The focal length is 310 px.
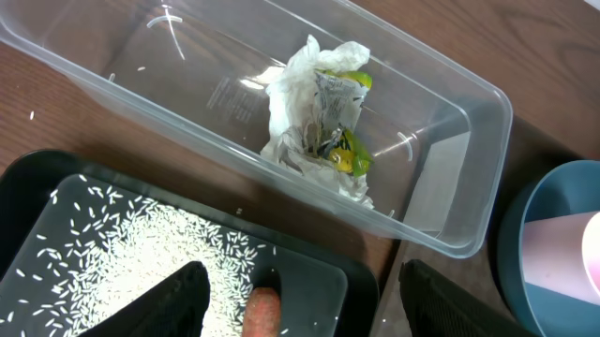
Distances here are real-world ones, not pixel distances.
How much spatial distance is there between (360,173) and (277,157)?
2.69 inches

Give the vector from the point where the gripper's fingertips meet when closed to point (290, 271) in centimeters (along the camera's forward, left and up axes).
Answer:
(16.2, 1.0, -5.2)

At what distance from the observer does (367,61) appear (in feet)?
0.81

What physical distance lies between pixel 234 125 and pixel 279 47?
0.08 meters

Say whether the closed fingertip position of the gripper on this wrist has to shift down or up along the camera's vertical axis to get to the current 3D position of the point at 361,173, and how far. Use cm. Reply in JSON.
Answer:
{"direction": "up", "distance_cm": 3.0}

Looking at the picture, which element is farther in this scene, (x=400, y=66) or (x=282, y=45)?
(x=282, y=45)

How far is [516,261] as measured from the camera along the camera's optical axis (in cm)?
26.3

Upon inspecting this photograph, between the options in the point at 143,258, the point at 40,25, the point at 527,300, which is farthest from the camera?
the point at 527,300

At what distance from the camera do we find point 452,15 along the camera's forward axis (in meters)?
0.36

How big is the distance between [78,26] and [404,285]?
1.049 ft

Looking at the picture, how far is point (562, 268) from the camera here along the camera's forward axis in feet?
0.80

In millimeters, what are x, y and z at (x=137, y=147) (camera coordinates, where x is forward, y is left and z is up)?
(253, 138, 18)

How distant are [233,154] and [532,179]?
0.34 m

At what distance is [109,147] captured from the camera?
0.813ft

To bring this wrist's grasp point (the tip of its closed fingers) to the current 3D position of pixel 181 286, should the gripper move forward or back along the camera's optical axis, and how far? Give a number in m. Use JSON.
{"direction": "back", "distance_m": 0.018}

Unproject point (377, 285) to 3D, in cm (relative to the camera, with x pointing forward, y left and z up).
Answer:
(23.0, -5.7, -8.9)

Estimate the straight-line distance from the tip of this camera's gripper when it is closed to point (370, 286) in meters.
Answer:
0.17

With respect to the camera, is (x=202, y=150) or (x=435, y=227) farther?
(x=202, y=150)

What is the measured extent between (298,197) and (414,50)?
14.8cm

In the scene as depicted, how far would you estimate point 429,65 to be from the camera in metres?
0.23

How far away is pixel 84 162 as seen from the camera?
22.1 centimetres

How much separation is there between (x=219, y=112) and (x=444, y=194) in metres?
0.20

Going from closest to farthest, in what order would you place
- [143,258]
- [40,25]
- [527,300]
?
1. [40,25]
2. [143,258]
3. [527,300]

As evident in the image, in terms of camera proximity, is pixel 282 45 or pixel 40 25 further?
pixel 282 45

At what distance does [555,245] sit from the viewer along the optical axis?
0.25 m

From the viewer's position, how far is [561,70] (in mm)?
384

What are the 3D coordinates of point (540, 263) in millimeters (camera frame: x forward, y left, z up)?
(264, -209, -83)
